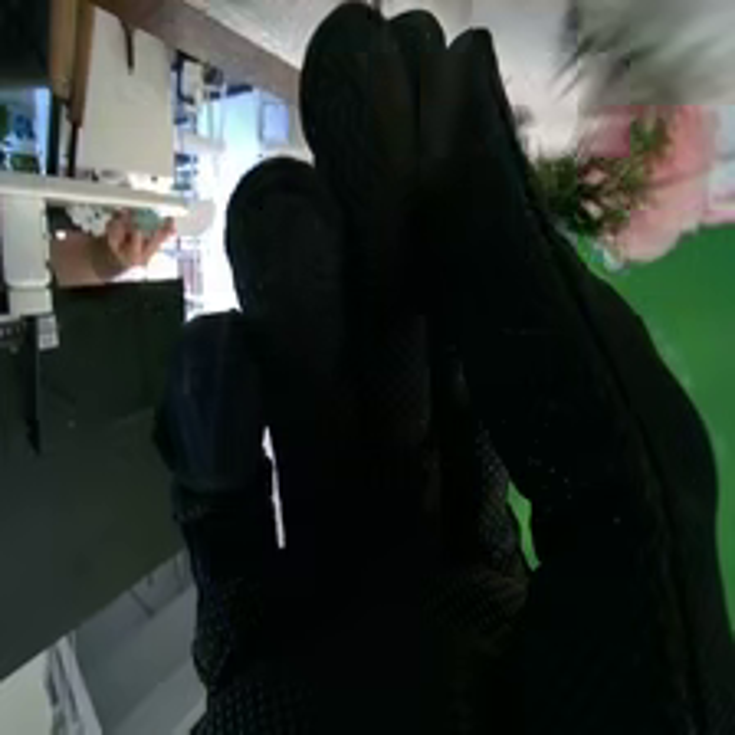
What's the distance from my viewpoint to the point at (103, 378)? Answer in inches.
~28.7 inches
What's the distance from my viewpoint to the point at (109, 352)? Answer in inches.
~29.1 inches
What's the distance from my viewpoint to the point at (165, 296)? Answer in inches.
~32.9 inches
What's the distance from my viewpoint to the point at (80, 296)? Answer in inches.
~27.4 inches
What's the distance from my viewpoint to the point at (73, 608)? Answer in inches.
~27.6 inches
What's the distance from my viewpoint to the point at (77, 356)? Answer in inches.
~27.3 inches
